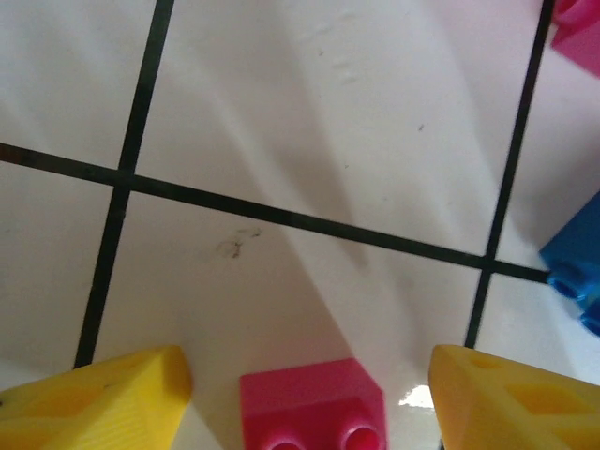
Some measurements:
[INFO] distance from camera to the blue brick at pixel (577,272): 9.8 cm.
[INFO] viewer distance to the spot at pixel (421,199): 10.0 cm.
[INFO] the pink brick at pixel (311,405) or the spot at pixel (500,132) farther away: The spot at pixel (500,132).
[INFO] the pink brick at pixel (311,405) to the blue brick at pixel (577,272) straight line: 7.8 cm.
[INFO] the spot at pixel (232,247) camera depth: 9.2 cm.
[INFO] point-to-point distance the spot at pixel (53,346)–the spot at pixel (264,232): 5.7 cm.
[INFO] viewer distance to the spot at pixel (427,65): 9.9 cm.
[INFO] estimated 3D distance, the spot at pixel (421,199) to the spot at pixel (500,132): 3.0 cm.
